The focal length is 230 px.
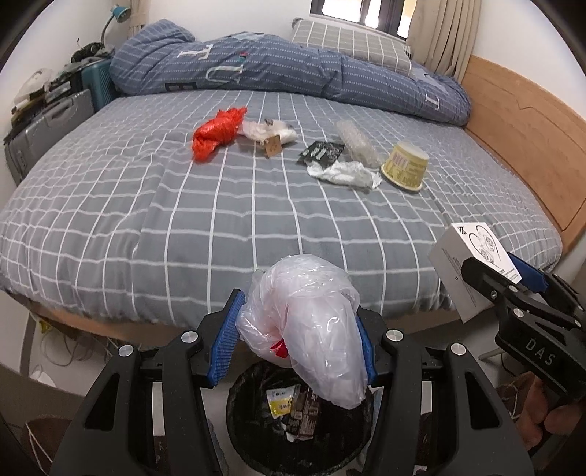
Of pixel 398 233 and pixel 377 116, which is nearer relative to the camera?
pixel 398 233

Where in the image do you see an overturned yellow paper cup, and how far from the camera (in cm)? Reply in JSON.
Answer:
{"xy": [404, 167], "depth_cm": 32.9}

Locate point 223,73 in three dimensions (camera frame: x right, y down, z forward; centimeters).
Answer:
(-26.3, -65.6, 68.1)

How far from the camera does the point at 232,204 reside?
10.50 inches

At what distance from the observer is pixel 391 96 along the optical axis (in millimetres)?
769

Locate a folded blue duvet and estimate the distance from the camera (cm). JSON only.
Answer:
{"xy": [275, 69], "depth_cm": 67.7}

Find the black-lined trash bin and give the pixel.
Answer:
(256,435)

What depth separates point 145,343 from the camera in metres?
0.351

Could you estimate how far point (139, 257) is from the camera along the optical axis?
0.204 m

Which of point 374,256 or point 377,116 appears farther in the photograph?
point 377,116

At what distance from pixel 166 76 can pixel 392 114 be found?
1.009 meters

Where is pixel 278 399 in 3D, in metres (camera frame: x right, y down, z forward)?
(-0.033, 0.446, 0.518)

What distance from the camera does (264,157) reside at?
36.2cm

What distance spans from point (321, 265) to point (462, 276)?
115 mm

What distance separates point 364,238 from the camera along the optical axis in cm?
25.2

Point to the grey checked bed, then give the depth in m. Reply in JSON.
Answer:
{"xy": [182, 219], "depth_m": 0.234}

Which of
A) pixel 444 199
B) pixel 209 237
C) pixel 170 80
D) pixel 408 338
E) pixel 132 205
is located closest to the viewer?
pixel 408 338

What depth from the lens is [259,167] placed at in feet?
1.117

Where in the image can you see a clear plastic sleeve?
(357, 141)

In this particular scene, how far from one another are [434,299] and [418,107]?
100.7 centimetres

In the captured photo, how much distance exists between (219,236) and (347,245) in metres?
0.139

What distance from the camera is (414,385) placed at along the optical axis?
48 millimetres

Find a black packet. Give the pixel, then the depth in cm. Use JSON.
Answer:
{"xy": [322, 151], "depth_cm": 38.0}
